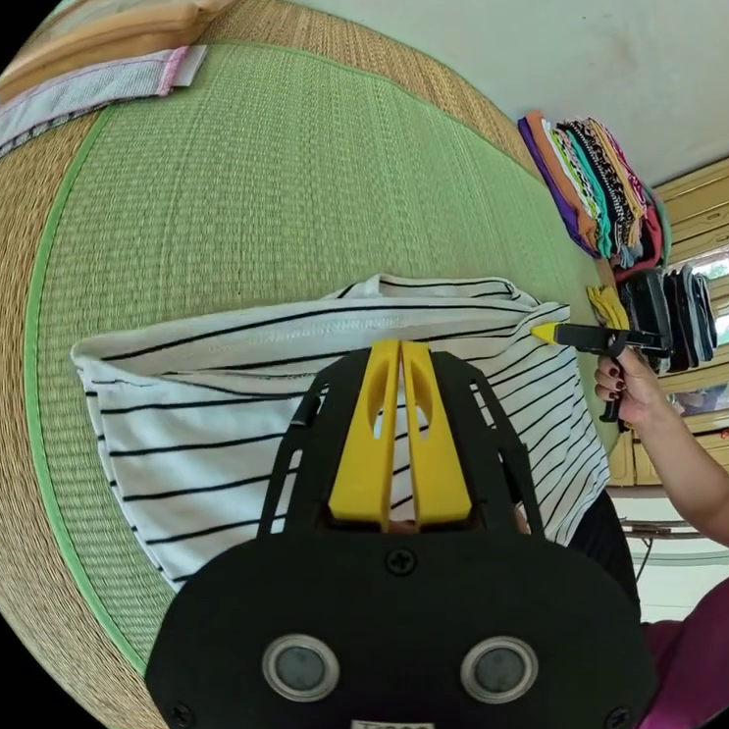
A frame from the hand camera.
Are the camera and point <417, 173> less than 0.6 m apart? -> yes
Depth check: which is nearer the camera, point <414, 171> or point <453, 157>? -> point <414, 171>
Point <334, 208> closer than 0.6 m to the lens? -> yes
Estimate the distance from the camera to point <181, 373>. -> about 0.202 m
In terms of distance from the camera, by what margin does point <569, 136> exceed point <304, 310>? -> about 0.447 m
